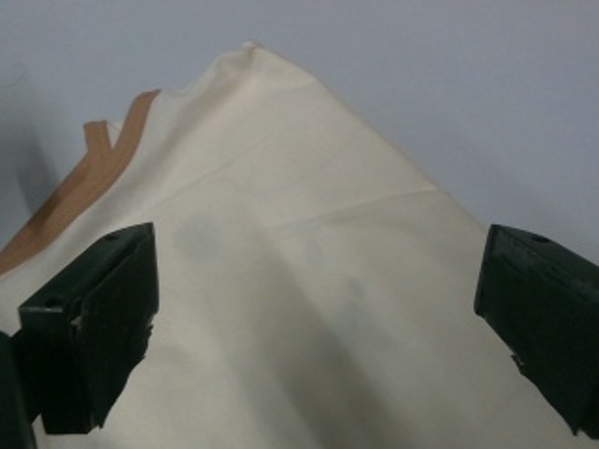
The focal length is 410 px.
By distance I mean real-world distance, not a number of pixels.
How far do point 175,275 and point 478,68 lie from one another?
175mm

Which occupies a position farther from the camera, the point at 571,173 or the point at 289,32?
the point at 289,32

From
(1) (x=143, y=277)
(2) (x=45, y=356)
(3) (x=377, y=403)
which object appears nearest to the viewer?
(2) (x=45, y=356)

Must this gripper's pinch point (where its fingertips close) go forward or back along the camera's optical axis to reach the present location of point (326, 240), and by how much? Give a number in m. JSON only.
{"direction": "forward", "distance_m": 0.054}

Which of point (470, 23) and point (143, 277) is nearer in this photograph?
point (143, 277)

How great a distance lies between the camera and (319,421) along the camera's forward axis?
0.134 metres

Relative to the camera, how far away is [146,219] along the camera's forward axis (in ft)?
0.596

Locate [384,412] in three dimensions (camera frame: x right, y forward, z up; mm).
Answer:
(27, 133, -61)

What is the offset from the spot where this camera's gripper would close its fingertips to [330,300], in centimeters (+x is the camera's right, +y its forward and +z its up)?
(0.9, 4.1, -2.2)

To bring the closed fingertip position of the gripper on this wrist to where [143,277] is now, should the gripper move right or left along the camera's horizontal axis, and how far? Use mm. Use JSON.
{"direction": "left", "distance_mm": 36}

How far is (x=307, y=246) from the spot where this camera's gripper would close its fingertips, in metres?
0.053

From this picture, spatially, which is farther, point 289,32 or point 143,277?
point 289,32

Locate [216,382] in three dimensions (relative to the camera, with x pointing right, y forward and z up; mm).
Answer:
(-30, 143, -56)

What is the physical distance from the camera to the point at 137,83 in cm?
23.3

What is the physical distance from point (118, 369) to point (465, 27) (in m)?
0.233

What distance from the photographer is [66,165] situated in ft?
0.678

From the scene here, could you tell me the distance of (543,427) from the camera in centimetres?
12.7

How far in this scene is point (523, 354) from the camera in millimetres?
82

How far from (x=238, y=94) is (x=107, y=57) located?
0.335 feet

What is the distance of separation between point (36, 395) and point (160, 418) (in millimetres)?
86

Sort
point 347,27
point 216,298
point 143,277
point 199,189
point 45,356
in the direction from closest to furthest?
1. point 45,356
2. point 143,277
3. point 216,298
4. point 199,189
5. point 347,27

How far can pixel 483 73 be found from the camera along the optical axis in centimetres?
20.3

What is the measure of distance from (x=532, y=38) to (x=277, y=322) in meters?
0.191

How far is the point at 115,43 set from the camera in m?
0.256

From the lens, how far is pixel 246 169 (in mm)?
190

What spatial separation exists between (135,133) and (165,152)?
23 millimetres

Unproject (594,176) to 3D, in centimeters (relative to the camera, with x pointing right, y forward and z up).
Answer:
(11.7, 16.8, 1.9)
